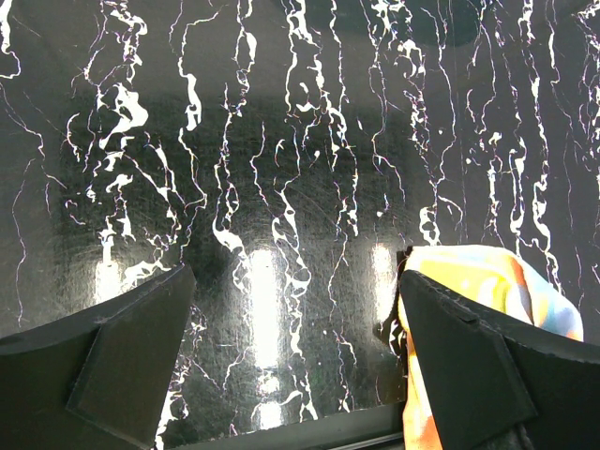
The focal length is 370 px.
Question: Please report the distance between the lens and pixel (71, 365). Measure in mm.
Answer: approximately 71 millimeters

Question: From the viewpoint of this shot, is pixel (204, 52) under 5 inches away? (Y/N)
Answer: N

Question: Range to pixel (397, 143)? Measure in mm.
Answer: approximately 395 millimeters

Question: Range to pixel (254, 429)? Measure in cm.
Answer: approximately 32.9 centimeters

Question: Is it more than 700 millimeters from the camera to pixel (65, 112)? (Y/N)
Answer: N

